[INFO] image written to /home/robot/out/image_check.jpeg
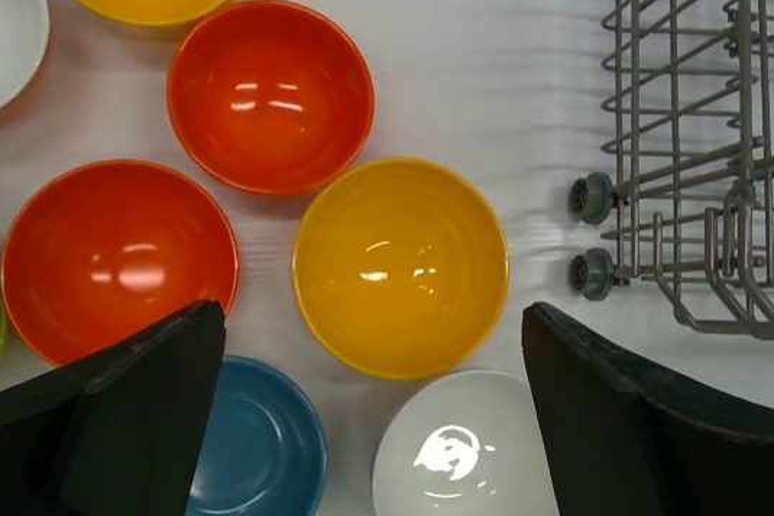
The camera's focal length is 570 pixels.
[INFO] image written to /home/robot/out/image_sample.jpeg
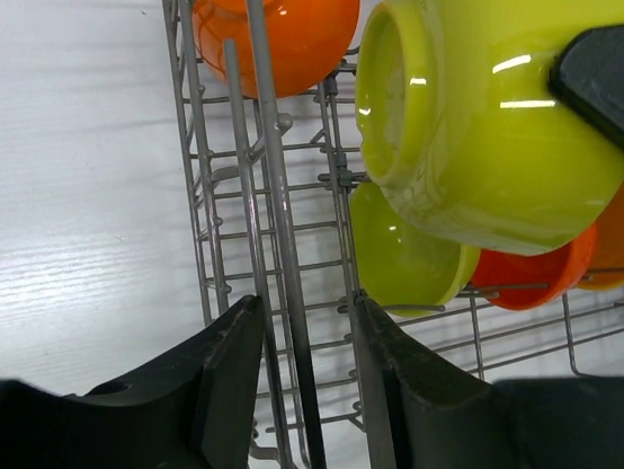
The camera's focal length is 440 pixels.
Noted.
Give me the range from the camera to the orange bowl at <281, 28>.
I'd say 251mm.

